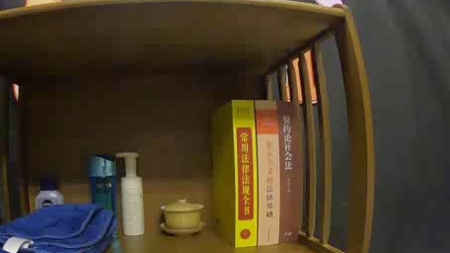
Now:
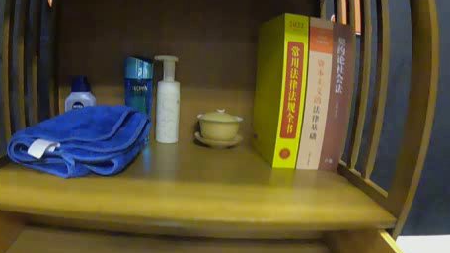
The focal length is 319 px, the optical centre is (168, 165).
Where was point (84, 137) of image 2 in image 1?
[55, 235]
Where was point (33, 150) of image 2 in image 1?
[8, 247]
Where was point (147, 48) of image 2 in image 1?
[108, 142]
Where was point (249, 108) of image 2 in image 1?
[208, 194]
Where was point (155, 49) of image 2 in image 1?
[116, 144]
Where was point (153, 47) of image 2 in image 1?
[114, 141]
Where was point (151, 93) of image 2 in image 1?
[115, 189]
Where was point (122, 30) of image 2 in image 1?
[84, 122]
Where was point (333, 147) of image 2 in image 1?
[290, 221]
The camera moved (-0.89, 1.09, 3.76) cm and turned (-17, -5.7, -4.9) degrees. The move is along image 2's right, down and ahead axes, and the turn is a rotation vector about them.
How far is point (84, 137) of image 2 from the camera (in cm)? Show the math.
In image 1: (55, 235)
Lens distortion: too large to triangulate
Depth: about 45.3 cm
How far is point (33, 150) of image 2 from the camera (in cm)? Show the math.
In image 1: (8, 247)
Lens distortion: too large to triangulate
Depth: about 42.4 cm
